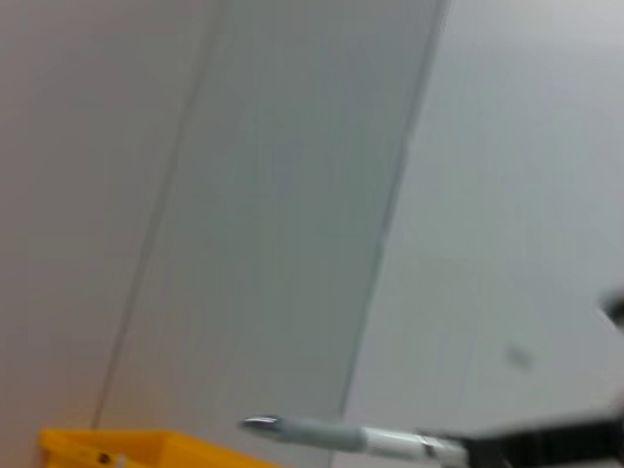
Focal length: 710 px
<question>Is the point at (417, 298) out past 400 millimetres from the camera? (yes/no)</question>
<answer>Yes</answer>
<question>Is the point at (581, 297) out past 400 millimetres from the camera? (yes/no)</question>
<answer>Yes</answer>
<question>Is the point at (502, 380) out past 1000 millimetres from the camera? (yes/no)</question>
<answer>No</answer>
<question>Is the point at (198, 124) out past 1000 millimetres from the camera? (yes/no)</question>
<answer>No</answer>
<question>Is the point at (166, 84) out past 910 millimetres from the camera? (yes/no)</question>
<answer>No</answer>
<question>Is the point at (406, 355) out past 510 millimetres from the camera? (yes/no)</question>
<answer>Yes</answer>
